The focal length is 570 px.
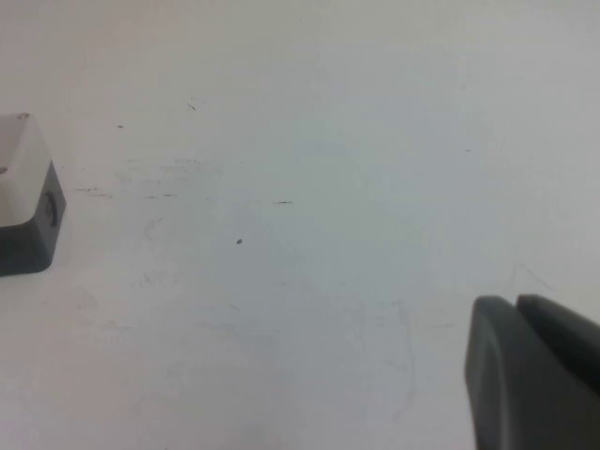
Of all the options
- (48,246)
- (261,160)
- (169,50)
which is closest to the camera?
(48,246)

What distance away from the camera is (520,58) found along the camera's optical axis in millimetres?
525

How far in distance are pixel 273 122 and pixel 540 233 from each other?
213mm

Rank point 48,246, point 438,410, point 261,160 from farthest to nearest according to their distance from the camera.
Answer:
1. point 261,160
2. point 48,246
3. point 438,410

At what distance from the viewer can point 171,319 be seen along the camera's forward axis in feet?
0.961

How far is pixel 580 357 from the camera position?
0.080m

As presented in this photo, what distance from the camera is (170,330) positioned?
28.7 centimetres

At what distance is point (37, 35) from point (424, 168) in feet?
1.446

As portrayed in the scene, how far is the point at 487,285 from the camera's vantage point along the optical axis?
12.05 inches

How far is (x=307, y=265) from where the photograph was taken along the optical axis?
32.2cm

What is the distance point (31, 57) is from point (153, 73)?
13.3 centimetres

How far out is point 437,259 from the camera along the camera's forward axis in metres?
0.322

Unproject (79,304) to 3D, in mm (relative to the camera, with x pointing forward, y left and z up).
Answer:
(303, 117, -43)

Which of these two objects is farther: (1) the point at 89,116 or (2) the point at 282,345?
(1) the point at 89,116

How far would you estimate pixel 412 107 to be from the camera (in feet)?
1.509

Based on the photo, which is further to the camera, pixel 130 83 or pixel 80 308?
pixel 130 83

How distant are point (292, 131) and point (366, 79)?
108mm

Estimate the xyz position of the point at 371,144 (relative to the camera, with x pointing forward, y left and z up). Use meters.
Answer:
(0.418, -0.053, 0.059)

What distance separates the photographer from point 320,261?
0.323 m

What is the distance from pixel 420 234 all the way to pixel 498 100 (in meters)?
0.185

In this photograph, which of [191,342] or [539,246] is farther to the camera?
[539,246]

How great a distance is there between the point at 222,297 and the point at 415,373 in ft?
0.352

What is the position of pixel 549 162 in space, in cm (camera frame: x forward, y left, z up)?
(39.4, -17.0, 4.2)
